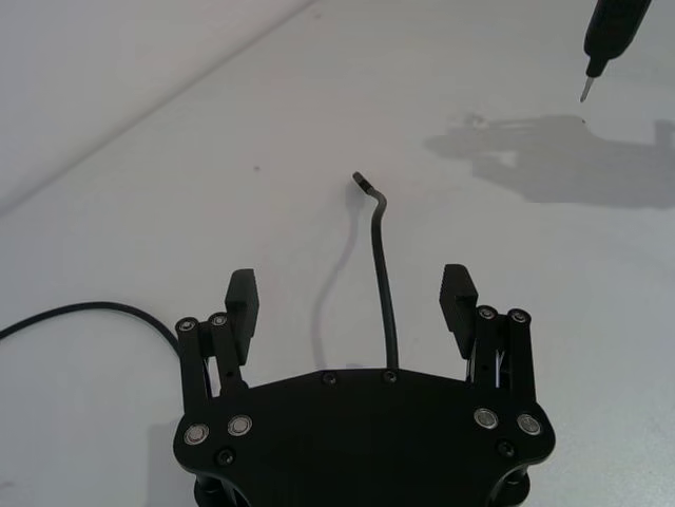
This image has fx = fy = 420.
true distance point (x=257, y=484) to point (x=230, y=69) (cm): 45.7
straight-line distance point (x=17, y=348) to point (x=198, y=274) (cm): 12.8
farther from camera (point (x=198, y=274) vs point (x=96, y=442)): point (x=198, y=274)
